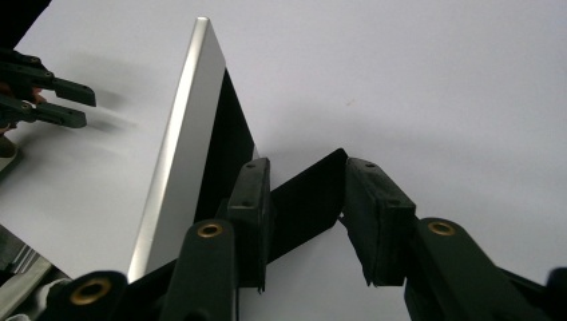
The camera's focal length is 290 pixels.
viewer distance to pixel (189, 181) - 0.115 metres
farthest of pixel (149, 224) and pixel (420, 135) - pixel (420, 135)
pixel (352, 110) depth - 0.261 metres
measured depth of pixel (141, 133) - 0.326 metres
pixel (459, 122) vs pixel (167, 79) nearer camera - pixel (459, 122)
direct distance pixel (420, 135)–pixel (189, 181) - 0.193 metres
